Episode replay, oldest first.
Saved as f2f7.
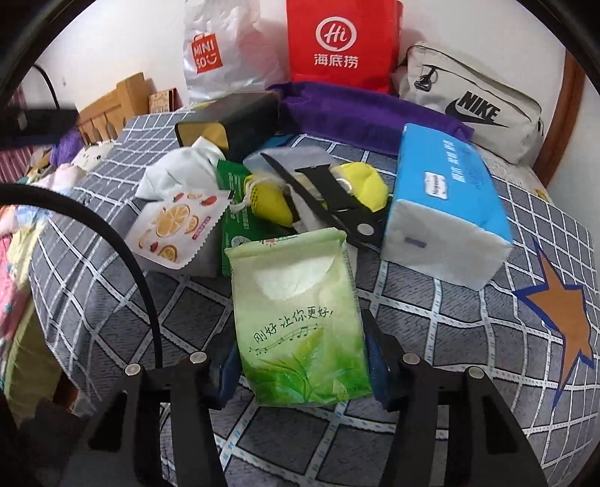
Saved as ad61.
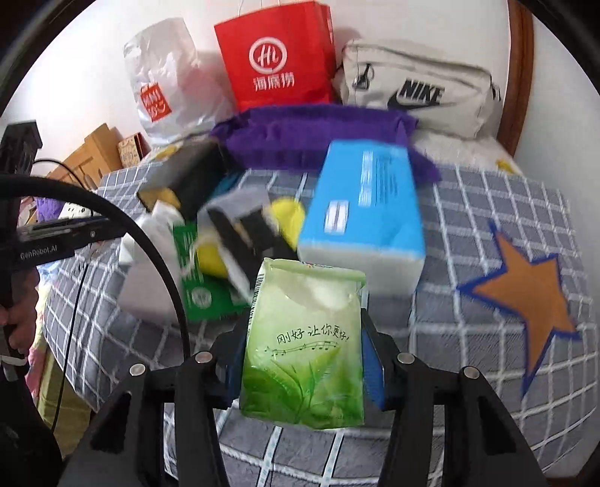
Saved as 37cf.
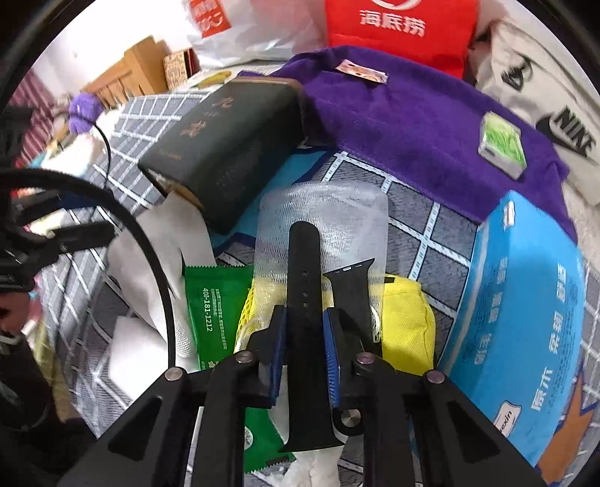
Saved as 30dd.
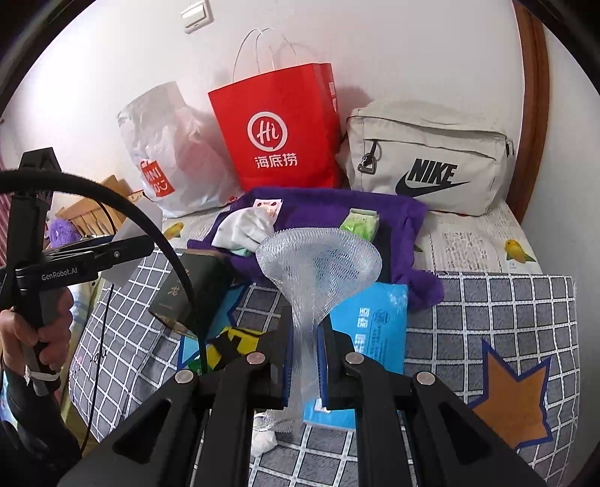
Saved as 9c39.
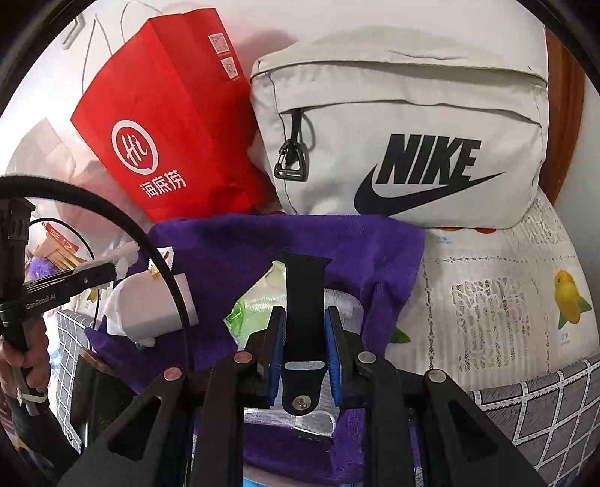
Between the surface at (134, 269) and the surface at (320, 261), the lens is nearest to the surface at (320, 261).
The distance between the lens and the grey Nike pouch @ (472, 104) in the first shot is 28 cm.
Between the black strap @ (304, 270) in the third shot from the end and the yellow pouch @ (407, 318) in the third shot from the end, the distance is 6 cm.
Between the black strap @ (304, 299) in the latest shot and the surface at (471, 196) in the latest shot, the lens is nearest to the black strap @ (304, 299) in the latest shot.
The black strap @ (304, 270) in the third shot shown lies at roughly 13 cm from the camera.
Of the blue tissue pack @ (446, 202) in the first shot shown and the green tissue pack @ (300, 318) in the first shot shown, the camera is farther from the blue tissue pack.
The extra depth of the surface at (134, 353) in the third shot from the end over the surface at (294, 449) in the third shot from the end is 2 cm.
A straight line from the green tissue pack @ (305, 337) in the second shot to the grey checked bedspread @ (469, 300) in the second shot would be 15 cm long.
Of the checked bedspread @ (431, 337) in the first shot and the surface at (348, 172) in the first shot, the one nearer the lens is the checked bedspread @ (431, 337) in the first shot.
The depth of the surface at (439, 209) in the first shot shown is 11 cm.
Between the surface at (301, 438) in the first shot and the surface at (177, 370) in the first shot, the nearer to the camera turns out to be the surface at (177, 370) in the first shot.
